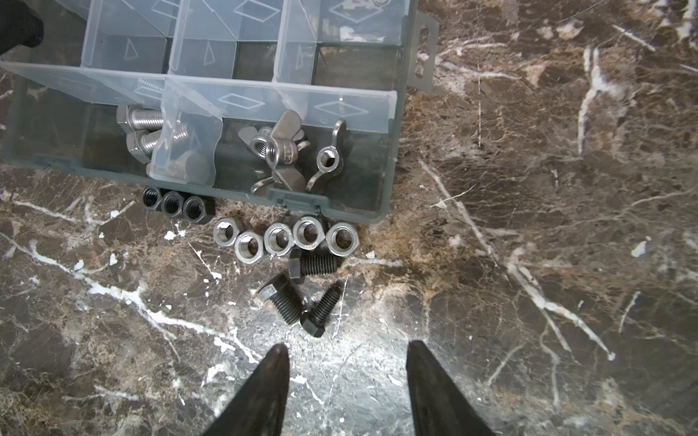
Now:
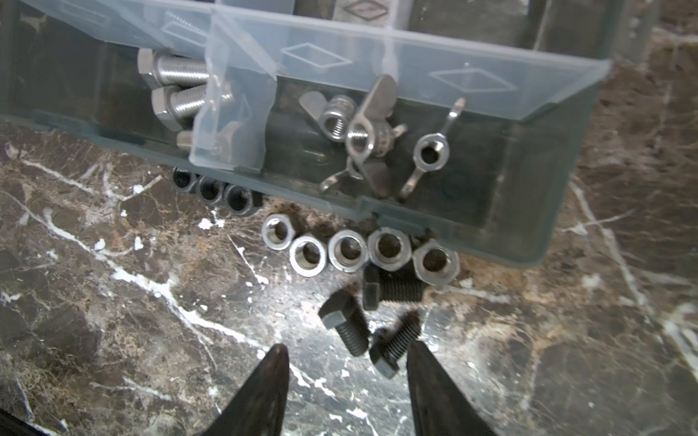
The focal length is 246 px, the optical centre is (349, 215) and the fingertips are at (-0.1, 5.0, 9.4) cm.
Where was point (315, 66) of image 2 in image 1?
[245, 108]
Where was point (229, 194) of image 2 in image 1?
[187, 207]
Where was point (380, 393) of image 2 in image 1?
[316, 358]
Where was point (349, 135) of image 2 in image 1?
[267, 151]
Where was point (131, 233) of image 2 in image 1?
[107, 251]
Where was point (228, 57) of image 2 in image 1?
[178, 106]
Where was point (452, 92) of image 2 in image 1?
[336, 118]
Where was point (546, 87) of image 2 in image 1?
[380, 109]
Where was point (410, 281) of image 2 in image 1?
[323, 255]
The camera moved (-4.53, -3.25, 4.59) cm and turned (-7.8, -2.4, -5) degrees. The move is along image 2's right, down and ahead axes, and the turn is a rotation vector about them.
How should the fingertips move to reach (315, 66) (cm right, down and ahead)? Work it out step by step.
Same point in image 1: (245, 108)
Lens distortion: small
Corrected for the turn = (245, 108) rotated by (7.8, 2.4, 5) degrees = (261, 59)
Disparity in x = 261 − 315 = -54 px
Pixels from centre = 261 − 349 = -88 px
Depth = (focal length × move right − pixels from centre × move ahead) / disparity = (246 × (-4.53) − (-88) × 4.59) / (-54) = (-1114.38 − (-403.92)) / (-54) = -710.46 / (-54) = 13.2 cm
Right of the camera ≈ -1.8 cm
Down from the camera ≈ -7.5 cm
From the fingertips = (right, down, depth) − fingertips = (-1.8, -7.5, 13.2) − (-0.1, 5.0, 9.4) = (-1.7, -12.5, 3.8) cm
If I closed now, would that point be between the fingertips? no
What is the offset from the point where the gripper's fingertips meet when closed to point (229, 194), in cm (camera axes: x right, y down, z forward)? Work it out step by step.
Same point in image 1: (187, 207)
Lens distortion: small
Corrected for the turn = (187, 207) rotated by (7.8, 2.4, 5) degrees = (201, 160)
Disparity in y = 160 − 194 = -34 px
Pixels from centre = 160 − 215 = -55 px
Depth = (focal length × move down − pixels from centre × move ahead) / disparity = (246 × (-3.25) − (-55) × 4.59) / (-34) = (-799.5 − (-252.45)) / (-34) = -547.05 / (-34) = 16.1 cm
Right of the camera = (x − centre x) × depth / focal length = (229 − 349) × 16.1 / 246 = -7.9 cm
Down from the camera = (y − centre y) × depth / focal length = (194 − 215) × 16.1 / 246 = -1.4 cm
From the fingertips = (right, down, depth) − fingertips = (-7.9, -1.4, 16.1) − (-0.1, 5.0, 9.4) = (-7.8, -6.4, 6.7) cm
If I closed now, would that point be between the fingertips? no
